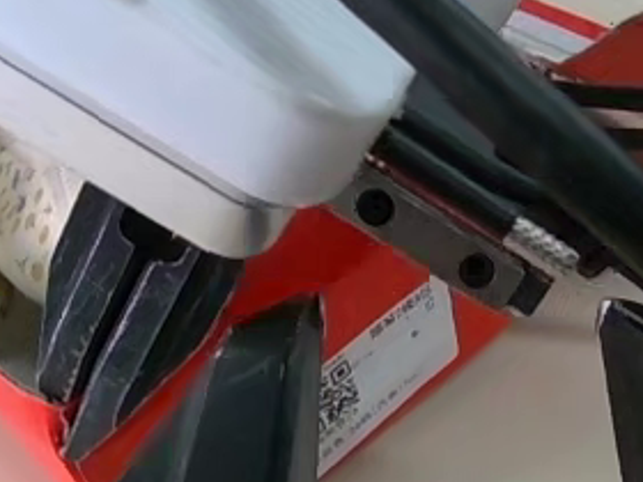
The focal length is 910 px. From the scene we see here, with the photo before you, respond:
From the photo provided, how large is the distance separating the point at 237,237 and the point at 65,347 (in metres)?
0.07

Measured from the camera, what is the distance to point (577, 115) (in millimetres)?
67

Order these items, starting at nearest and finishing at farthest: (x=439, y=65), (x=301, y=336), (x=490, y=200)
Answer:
(x=439, y=65)
(x=301, y=336)
(x=490, y=200)

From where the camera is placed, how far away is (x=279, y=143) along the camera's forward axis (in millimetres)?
85

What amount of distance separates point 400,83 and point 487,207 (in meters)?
0.05

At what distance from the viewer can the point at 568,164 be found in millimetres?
66

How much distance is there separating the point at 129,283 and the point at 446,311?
0.11 m

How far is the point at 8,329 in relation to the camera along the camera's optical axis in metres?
0.26

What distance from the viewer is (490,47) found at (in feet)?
0.22

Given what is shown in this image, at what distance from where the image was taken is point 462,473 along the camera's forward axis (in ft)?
0.75

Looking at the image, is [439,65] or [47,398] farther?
[47,398]

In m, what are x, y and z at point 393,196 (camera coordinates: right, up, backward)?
(0.011, 0.007, -0.138)

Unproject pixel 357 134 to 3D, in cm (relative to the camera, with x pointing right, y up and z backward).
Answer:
(0.3, 1.0, -8.6)

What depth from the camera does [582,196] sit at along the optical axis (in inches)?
2.60

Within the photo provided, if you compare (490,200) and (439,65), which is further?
(490,200)

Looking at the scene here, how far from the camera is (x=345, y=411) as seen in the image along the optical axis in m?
0.22

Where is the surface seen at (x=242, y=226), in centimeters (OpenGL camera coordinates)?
(-0.8, 0.1, -9.5)

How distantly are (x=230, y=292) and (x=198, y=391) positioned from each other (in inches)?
3.02

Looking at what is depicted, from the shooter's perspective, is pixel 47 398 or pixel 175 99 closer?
pixel 175 99

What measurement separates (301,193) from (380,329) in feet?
0.44

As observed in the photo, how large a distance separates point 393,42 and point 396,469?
0.591ft

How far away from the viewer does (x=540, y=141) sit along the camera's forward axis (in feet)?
0.22

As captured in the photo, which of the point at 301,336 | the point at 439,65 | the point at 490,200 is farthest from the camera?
the point at 490,200
